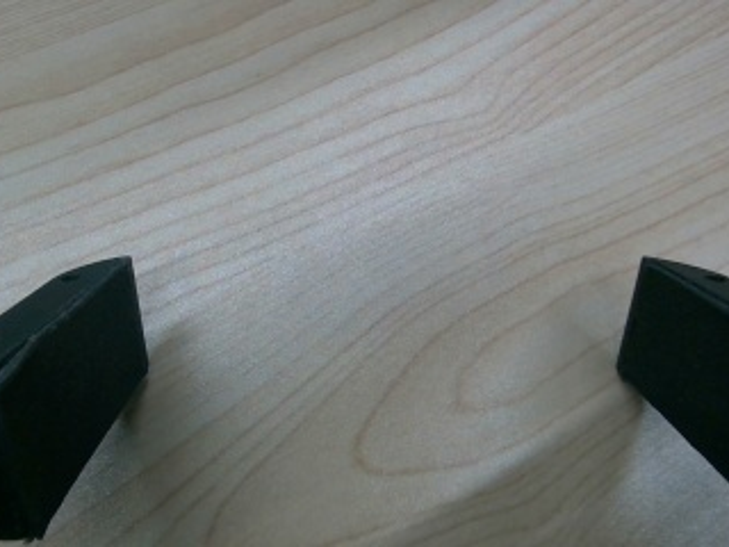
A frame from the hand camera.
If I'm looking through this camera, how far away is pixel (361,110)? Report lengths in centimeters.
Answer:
13.4 cm
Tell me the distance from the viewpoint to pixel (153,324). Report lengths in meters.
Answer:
0.106 m
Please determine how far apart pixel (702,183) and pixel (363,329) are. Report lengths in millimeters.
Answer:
97 mm
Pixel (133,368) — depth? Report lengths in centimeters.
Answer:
8.5 cm
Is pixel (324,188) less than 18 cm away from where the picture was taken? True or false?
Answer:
true
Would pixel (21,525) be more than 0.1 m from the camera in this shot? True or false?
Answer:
false
